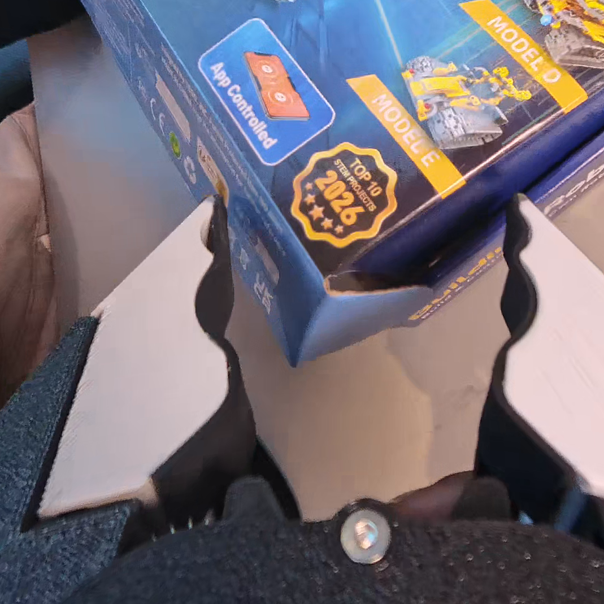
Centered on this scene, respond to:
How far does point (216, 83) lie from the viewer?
0.464 feet

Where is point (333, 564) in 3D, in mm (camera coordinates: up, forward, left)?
(-28, 54, -4)

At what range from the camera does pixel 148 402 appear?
78 mm

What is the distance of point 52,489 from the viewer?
70 mm

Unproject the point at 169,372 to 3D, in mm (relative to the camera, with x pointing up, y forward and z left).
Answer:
(-11, 82, 21)

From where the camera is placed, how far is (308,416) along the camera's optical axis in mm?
248

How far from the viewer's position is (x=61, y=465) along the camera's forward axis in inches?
2.83

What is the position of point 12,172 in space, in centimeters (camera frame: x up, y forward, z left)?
(10.0, 36.5, 20.9)

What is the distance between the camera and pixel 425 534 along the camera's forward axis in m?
0.05

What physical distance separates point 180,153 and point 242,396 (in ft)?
0.52

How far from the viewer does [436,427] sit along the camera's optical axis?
21.4 cm

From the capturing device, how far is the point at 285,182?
0.419 ft

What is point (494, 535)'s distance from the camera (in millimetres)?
53
